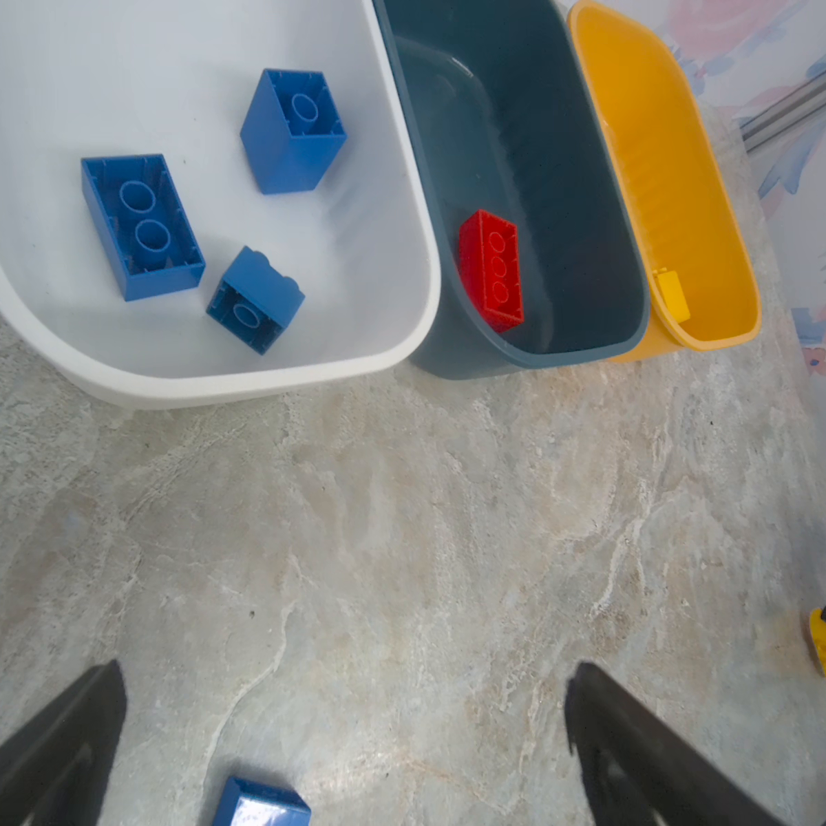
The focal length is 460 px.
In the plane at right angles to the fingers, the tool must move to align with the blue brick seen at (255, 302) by 3.4 cm to the left and 4.4 cm up.
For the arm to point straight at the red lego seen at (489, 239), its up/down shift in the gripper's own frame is 5.4 cm up.
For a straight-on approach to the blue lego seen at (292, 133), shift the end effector 2.1 cm to the left and 10.4 cm up.
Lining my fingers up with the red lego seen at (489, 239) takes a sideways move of 9.3 cm to the right.
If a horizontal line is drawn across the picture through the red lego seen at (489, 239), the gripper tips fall below it.
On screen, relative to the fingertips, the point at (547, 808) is lower.
